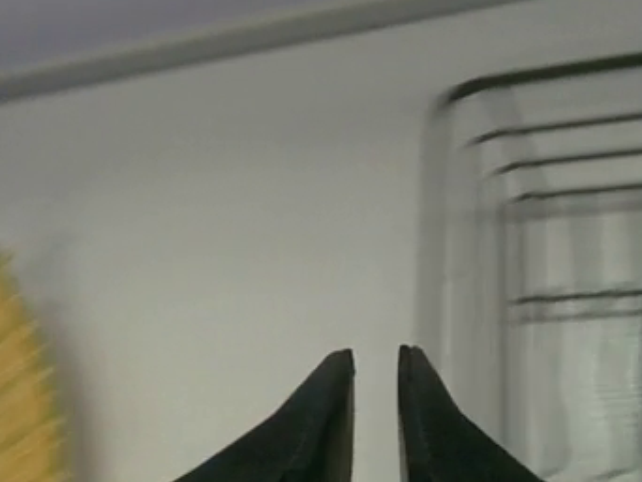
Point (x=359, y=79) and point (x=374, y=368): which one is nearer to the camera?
point (x=374, y=368)

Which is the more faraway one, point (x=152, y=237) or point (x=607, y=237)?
point (x=152, y=237)

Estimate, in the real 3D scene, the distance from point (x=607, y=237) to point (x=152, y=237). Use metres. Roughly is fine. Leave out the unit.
0.31

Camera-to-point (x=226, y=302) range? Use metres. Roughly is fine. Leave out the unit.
0.49

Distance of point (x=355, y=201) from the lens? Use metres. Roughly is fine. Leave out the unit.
0.48

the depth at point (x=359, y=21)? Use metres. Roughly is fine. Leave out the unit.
0.55

